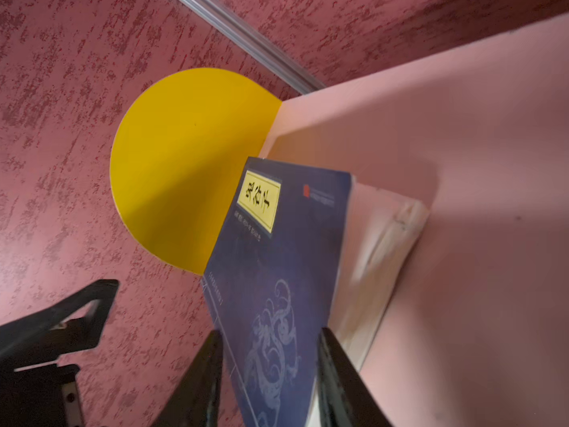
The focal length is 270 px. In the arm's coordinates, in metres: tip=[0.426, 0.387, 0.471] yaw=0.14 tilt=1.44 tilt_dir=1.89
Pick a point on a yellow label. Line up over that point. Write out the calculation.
Yellow label: pixel (260, 189)
Going straight down, the gripper lands at: (351, 375)
Gap right in the image ≈ -0.027 m
Gap up in the image ≈ 0.121 m
Image right, in the arm's axes = (cos(yaw), sin(yaw)) = (cos(0.14), sin(0.14)) = (0.990, 0.140)
Image up, in the arm's axes = (-sin(yaw), cos(yaw)) = (-0.140, 0.990)
Move = gap right × image right + gap up × image up = -0.027 × (0.990, 0.140) + 0.121 × (-0.140, 0.990) = (-0.044, 0.116) m
Goal = tip + move = (0.426, 0.387) + (-0.044, 0.116) = (0.382, 0.503) m
Distance to move = √((-0.044)² + 0.116²) = 0.124 m
Lined up already (within 0.02 m)? 0.124 ≥ 0.02, so no
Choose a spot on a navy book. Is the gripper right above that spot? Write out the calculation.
Navy book: pixel (268, 283)
Going straight down, the gripper lands at: (351, 375)
Gap right in the image ≈ -0.030 m
Gap up in the image ≈ 0.050 m
Image right, in the arm's axes = (cos(yaw), sin(yaw)) = (cos(0.14), sin(0.14)) = (0.990, 0.140)
Image up, in the arm's axes = (-sin(yaw), cos(yaw)) = (-0.140, 0.990)
Move = gap right × image right + gap up × image up = -0.030 × (0.990, 0.140) + 0.050 × (-0.140, 0.990) = (-0.037, 0.045) m
Goal = tip + move = (0.426, 0.387) + (-0.037, 0.045) = (0.389, 0.432) m
Distance to move = √((-0.037)² + 0.045²) = 0.058 m
Lined up (within 0.02 m)? 0.058 ≥ 0.02, so no
